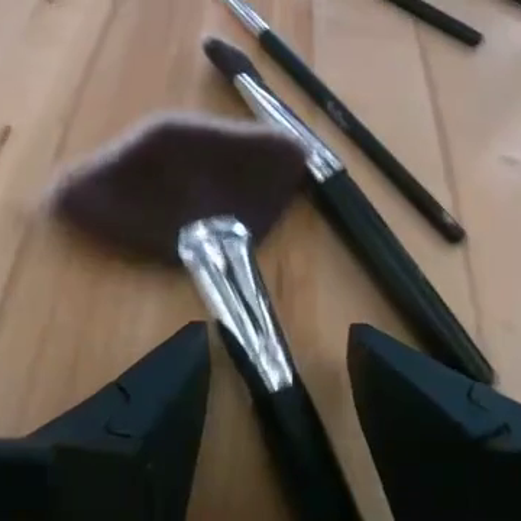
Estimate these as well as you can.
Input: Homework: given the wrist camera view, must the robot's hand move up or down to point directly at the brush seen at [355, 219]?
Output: up
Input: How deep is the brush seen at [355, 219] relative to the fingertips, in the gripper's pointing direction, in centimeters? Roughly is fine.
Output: 2 centimetres
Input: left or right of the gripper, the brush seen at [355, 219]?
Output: right
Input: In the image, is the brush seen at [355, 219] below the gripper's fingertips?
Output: no
